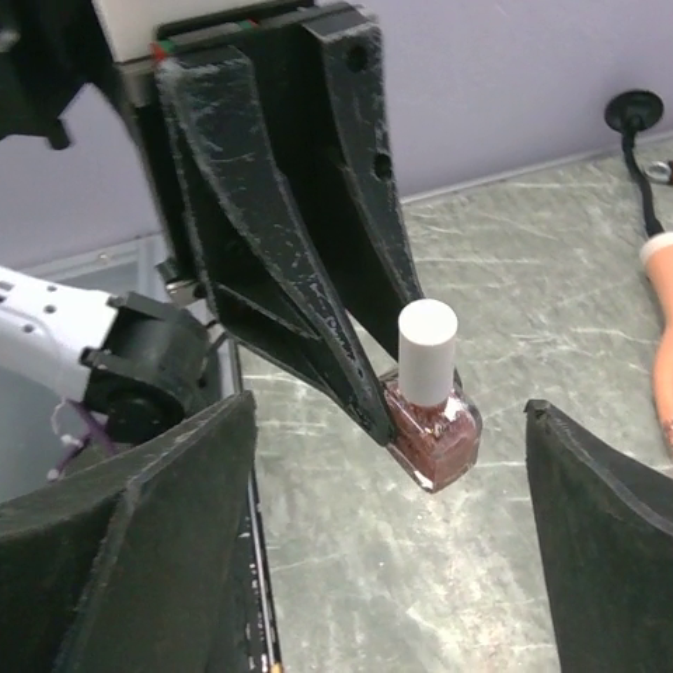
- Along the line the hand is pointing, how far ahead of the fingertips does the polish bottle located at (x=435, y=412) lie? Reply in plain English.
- 0.7 inches more.
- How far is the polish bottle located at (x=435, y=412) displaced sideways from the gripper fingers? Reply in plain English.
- 0.5 inches to the right, more or less.
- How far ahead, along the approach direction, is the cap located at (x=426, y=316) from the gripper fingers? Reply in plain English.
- 1.1 inches ahead.
